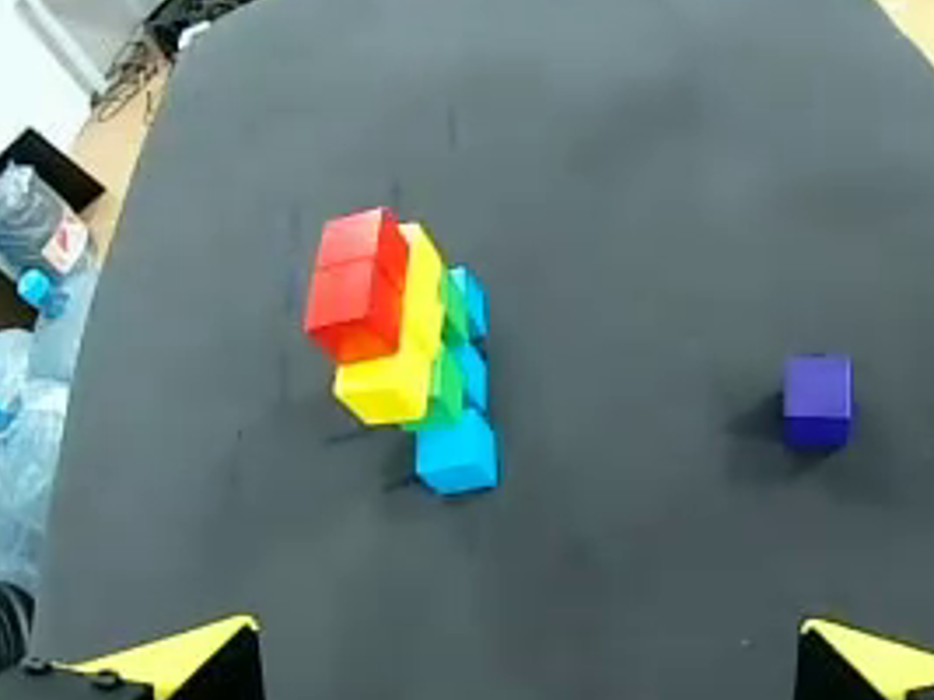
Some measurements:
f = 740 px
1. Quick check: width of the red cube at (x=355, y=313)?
0.04 m
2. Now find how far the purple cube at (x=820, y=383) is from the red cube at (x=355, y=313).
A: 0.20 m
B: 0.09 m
A
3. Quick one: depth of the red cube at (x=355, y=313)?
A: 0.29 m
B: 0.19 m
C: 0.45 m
A
